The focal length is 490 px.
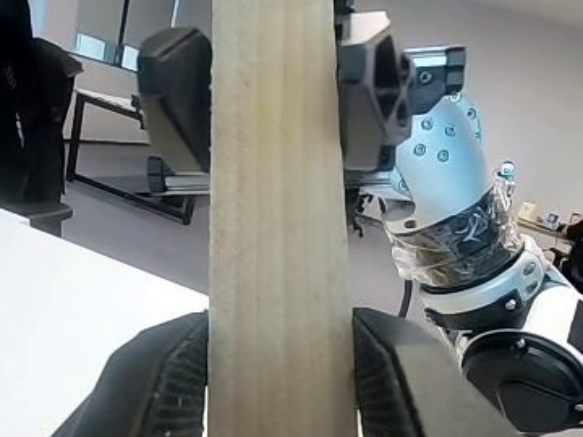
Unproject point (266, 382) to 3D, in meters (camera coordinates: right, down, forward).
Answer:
(-0.005, 0.031, 0.088)

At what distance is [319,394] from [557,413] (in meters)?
0.27

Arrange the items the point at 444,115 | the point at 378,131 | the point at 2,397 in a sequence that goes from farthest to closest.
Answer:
the point at 2,397 > the point at 444,115 > the point at 378,131

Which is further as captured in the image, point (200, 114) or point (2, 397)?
point (2, 397)

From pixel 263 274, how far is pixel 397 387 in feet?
0.12

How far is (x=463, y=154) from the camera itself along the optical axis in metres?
0.27

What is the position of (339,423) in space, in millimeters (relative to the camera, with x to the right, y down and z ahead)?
(9, 38, 86)

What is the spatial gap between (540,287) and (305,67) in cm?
27.4

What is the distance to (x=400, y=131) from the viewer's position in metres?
0.12

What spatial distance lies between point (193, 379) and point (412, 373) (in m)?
0.04

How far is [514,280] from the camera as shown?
309 millimetres

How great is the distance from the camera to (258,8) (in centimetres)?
11.6

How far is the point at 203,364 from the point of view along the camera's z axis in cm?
8.7

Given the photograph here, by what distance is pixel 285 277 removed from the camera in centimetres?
9.2

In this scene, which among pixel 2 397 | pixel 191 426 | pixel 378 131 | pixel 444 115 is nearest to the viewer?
pixel 191 426

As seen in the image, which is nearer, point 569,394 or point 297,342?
point 297,342

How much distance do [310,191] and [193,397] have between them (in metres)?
0.04

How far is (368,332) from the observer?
83mm

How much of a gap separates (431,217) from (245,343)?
0.21m

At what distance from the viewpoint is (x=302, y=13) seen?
11.6 cm

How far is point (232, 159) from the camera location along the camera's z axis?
0.10 m

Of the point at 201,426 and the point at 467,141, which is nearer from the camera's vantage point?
the point at 201,426

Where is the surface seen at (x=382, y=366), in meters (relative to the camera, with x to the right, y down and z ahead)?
(0.014, 0.022, 0.072)
